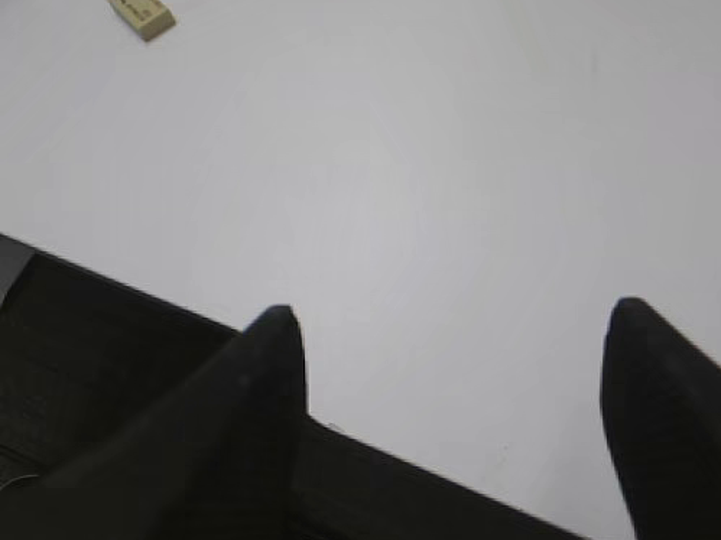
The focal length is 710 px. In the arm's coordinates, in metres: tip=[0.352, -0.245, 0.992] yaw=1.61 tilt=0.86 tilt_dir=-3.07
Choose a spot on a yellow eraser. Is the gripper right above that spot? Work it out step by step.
Yellow eraser: at (133, 2)
Spot straight below the gripper: (469, 466)
Error right in the picture ≈ -0.183 m
Error up in the picture ≈ 0.247 m
Picture right, in the arm's axes = (cos(yaw), sin(yaw)) = (cos(1.61), sin(1.61)) = (-0.039, 0.999)
Picture up, in the arm's axes = (-sin(yaw), cos(yaw)) = (-0.999, -0.039)
Move = error right * picture right + error up * picture up = -0.183 * (-0.039, 0.999) + 0.247 * (-0.999, -0.039) = (-0.240, -0.192) m
New position = tip + move = (0.352, -0.245) + (-0.240, -0.192) = (0.112, -0.437) m
Distance to move = sqrt((-0.240)^2 + (-0.192)^2) = 0.307 m
Lined up (within 0.02 m)? 0.307 >= 0.02, so no
